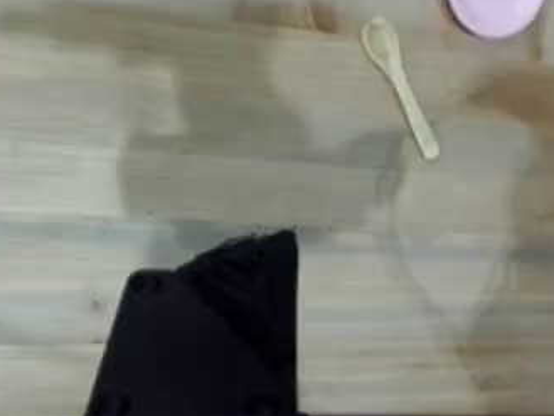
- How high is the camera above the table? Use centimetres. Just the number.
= 41.7
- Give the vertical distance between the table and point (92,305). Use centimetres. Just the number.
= 0.0
